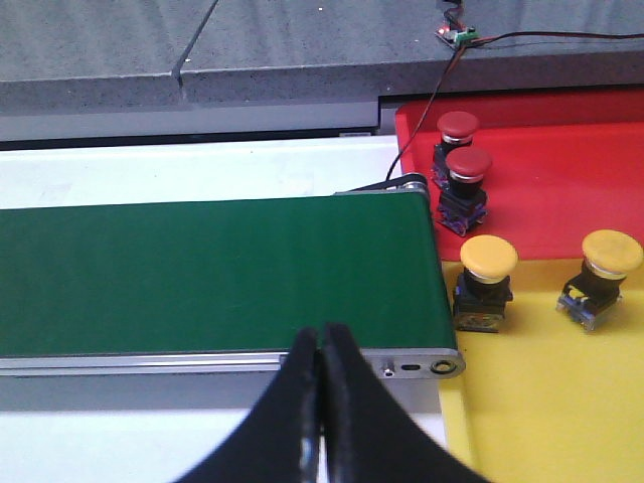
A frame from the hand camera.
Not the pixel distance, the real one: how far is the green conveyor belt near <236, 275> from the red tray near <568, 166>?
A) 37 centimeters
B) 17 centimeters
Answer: A
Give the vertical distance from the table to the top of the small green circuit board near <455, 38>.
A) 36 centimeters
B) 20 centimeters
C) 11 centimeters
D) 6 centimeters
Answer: C
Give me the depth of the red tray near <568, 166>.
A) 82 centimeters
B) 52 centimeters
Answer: B
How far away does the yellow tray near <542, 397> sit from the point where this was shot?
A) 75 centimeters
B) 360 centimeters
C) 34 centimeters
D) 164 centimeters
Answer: C
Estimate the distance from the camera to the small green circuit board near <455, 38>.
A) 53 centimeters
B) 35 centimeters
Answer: A
